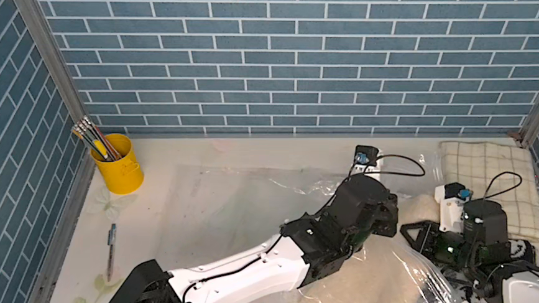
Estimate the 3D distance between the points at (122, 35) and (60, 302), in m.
0.59
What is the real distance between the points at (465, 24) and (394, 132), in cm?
35.1
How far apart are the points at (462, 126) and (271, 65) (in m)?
0.56
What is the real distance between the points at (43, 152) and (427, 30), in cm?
90.8
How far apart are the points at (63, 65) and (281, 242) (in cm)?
79.4
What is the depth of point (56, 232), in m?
1.09
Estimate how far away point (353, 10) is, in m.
0.99
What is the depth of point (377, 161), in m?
0.72
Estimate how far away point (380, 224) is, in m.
0.74
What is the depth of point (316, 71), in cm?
111.1
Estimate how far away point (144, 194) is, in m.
1.11
